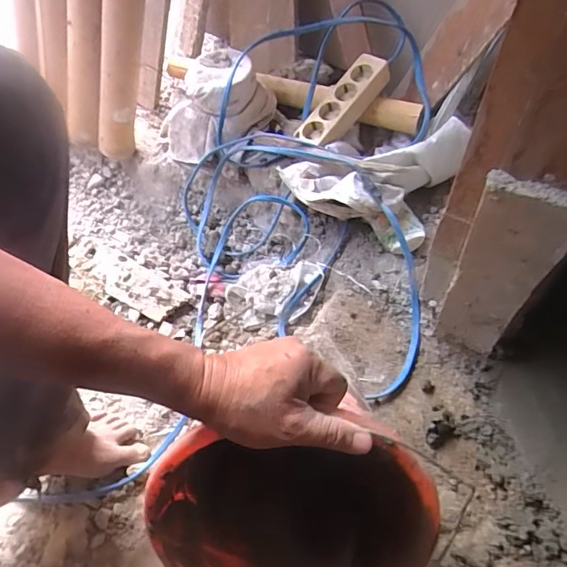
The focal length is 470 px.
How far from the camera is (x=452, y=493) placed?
55.5 centimetres

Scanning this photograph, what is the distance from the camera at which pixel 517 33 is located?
34.9cm

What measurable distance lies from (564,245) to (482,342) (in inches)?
8.10

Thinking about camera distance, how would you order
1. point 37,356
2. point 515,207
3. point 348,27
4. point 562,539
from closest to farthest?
1. point 37,356
2. point 515,207
3. point 562,539
4. point 348,27

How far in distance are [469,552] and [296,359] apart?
0.343 metres

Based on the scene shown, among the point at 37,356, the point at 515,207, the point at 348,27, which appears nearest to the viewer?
the point at 37,356

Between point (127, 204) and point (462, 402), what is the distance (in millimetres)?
730

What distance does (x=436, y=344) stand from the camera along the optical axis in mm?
650

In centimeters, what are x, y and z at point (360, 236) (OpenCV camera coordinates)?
(12.5, -7.5, 76.2)

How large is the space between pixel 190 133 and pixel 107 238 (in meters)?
0.257

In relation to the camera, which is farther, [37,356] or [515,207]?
[515,207]

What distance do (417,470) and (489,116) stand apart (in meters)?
0.301

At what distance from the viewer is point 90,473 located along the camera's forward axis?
63.3 cm

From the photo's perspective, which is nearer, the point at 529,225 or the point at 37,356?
the point at 37,356

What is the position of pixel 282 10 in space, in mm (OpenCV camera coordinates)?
(-2, -506, 877)

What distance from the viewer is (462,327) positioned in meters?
0.603

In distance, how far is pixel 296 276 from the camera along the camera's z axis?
0.755 metres

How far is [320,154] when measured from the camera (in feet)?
2.433

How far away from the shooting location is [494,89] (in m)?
0.392

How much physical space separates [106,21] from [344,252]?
56.0 cm

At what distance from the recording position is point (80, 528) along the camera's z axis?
613 millimetres

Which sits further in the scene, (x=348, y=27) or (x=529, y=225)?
(x=348, y=27)

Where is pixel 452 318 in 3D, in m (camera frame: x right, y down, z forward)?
(0.216, 0.045, 0.607)
